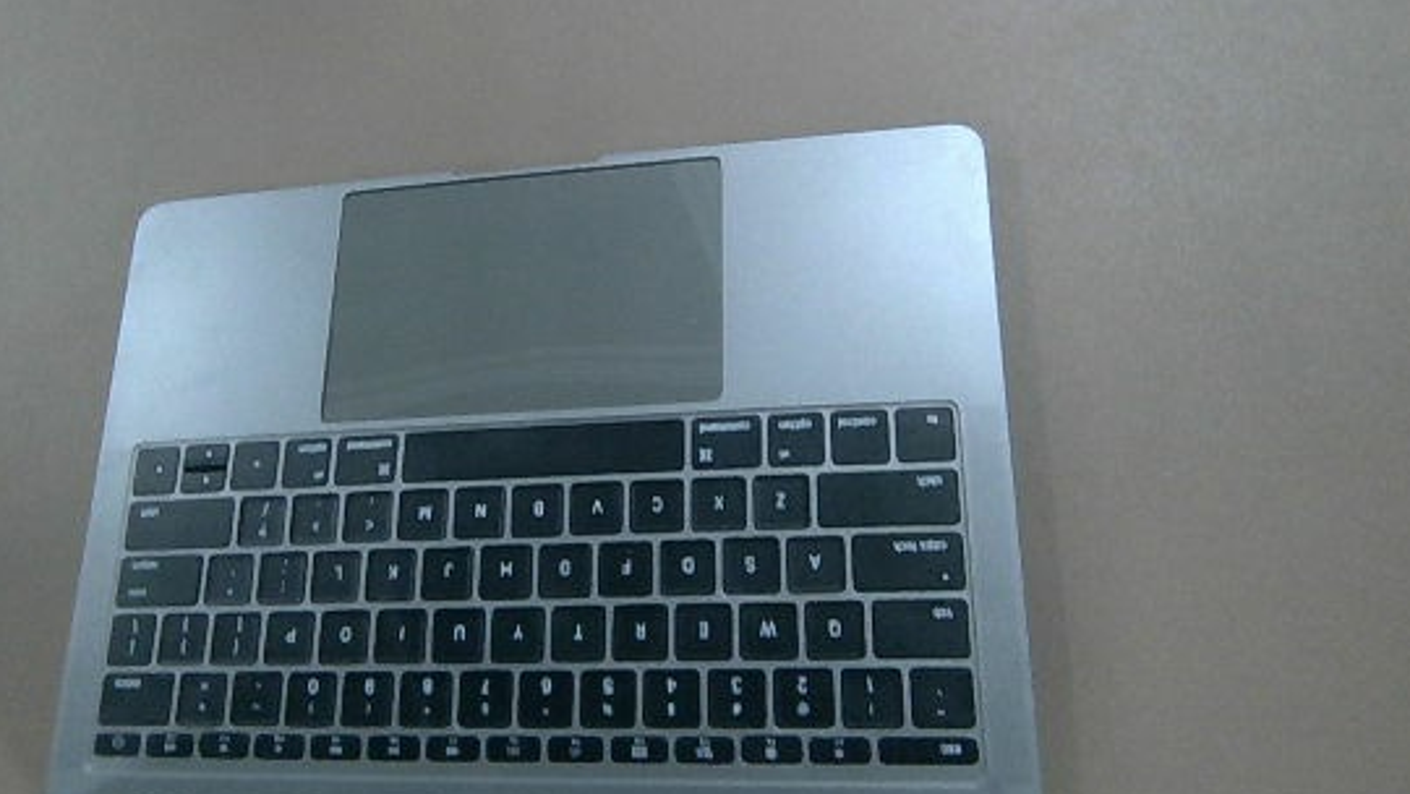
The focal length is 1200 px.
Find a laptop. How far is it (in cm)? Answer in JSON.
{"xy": [554, 526], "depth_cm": 37.5}
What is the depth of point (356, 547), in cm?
38.8
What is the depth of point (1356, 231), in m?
0.359
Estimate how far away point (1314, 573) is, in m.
0.332
